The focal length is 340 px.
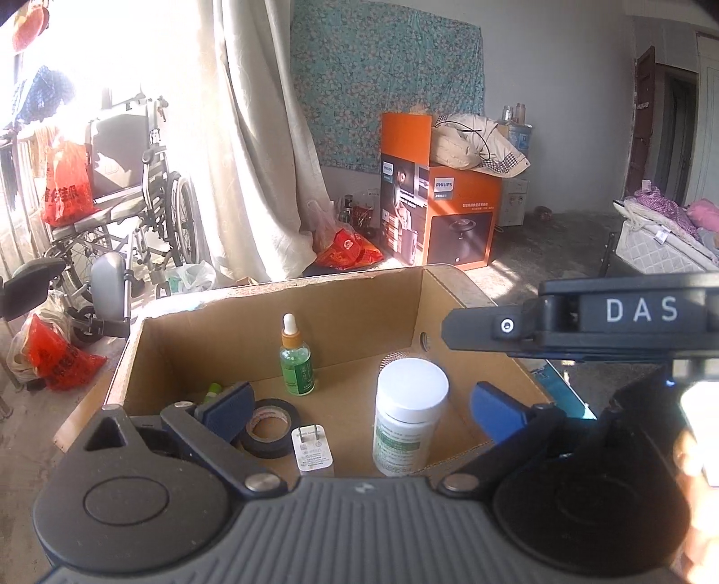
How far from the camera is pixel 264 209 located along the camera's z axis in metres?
1.227

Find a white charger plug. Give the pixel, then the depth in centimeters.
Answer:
(312,452), 26.4 centimeters

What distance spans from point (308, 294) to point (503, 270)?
62.08 inches

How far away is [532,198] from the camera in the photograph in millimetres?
2460

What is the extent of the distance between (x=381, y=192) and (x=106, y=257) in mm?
1360

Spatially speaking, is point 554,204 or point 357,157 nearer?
point 357,157

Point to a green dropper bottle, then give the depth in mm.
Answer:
(297, 360), 351 mm

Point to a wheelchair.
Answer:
[135,189]

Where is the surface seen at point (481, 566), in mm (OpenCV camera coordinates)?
(18, 41, 38)

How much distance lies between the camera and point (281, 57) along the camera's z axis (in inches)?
36.94

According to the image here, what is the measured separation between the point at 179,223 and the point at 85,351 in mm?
711

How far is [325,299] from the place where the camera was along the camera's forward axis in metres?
0.365

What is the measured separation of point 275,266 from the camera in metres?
1.408

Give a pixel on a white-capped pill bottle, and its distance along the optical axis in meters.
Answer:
(411, 422), 0.243 meters

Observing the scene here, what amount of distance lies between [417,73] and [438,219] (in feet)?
3.670

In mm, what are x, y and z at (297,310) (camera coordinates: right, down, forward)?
(-73, 6, 361)

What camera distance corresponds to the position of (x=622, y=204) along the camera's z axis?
1.181 metres

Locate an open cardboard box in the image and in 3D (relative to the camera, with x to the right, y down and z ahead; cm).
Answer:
(279, 333), at (-9.5, 3.1, 36.7)

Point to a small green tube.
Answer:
[212, 391]

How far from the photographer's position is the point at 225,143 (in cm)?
109.1

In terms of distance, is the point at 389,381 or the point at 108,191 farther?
the point at 108,191

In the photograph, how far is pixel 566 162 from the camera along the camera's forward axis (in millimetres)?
2388

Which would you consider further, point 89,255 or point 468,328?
point 89,255
